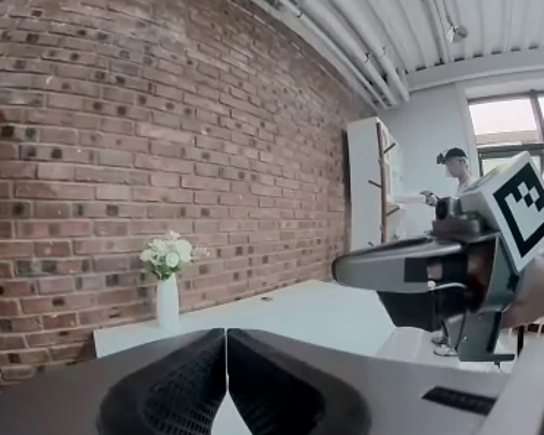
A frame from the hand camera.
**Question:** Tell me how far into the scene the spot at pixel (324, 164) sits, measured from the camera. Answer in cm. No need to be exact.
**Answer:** 161 cm

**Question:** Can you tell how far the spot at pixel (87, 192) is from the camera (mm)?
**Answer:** 528 mm

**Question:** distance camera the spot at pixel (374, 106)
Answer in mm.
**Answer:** 2716 mm

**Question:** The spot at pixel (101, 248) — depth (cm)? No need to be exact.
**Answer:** 56 cm

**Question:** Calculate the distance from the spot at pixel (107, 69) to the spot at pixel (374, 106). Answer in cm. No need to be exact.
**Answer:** 302 cm

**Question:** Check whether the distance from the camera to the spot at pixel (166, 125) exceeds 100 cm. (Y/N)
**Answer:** N

